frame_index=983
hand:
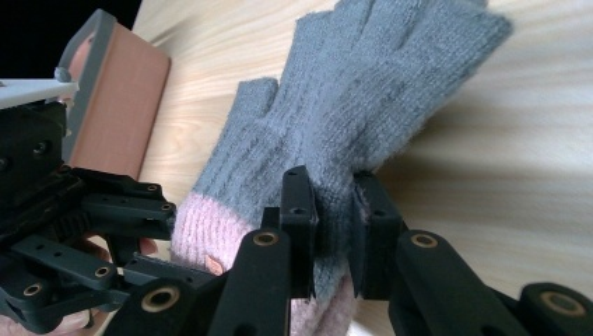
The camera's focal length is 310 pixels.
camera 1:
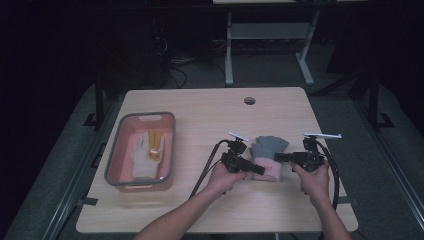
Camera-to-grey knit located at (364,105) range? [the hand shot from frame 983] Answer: 96 mm
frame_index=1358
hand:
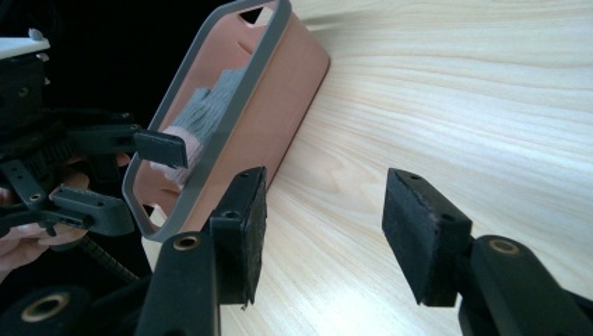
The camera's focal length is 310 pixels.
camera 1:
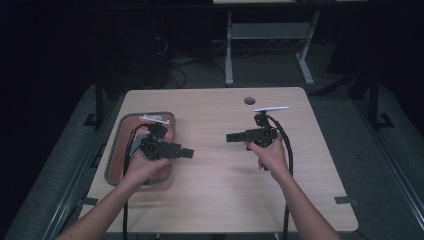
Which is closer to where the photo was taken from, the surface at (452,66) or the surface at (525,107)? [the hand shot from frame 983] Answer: The surface at (452,66)
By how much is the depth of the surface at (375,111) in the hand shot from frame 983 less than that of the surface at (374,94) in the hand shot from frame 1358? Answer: 182 mm
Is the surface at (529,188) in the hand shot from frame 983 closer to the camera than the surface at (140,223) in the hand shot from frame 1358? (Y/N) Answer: Y
